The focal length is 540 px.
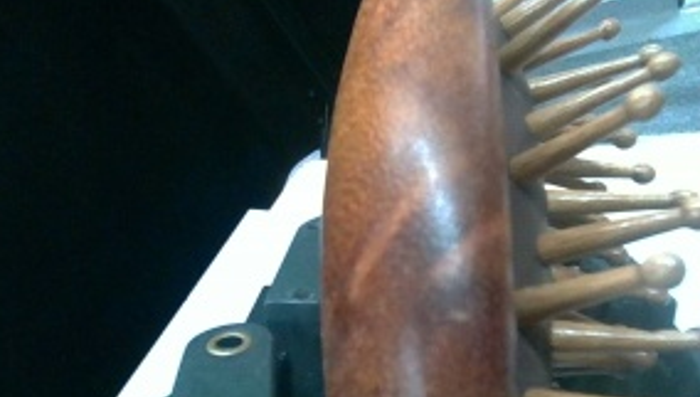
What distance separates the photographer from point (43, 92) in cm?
112.5

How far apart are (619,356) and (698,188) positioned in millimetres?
347

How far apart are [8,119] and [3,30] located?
0.164m

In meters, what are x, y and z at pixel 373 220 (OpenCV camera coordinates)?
(0.003, 0.003, 0.061)

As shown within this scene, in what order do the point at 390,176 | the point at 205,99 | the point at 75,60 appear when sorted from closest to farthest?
1. the point at 390,176
2. the point at 75,60
3. the point at 205,99

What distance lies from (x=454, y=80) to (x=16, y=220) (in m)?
1.239

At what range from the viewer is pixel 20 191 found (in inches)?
43.62

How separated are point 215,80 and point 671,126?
1088 mm

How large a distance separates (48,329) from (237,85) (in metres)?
0.711

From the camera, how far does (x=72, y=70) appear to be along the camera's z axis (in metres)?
1.160

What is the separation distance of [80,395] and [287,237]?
0.939 metres

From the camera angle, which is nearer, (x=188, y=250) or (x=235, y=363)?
(x=235, y=363)

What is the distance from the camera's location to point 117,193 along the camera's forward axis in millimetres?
1238

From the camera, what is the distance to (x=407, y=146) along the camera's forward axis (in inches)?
2.38

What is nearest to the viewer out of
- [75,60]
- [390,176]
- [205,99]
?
[390,176]

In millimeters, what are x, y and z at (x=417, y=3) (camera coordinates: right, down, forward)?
(8, -23, 65)

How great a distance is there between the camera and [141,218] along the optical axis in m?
1.284

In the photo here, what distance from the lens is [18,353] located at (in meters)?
1.128

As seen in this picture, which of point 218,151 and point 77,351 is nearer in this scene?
point 77,351

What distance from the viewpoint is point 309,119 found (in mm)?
1590

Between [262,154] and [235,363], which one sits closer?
[235,363]

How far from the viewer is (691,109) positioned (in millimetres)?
1154

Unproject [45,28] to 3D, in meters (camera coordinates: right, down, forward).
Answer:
(-0.594, -0.332, 1.122)
